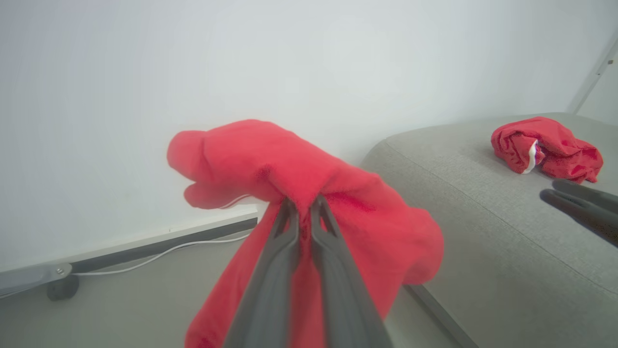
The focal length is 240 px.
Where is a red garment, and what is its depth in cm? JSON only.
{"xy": [537, 138], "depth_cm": 41.5}
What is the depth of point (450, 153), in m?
0.52
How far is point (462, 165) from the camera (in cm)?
48.4
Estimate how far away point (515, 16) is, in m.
0.74
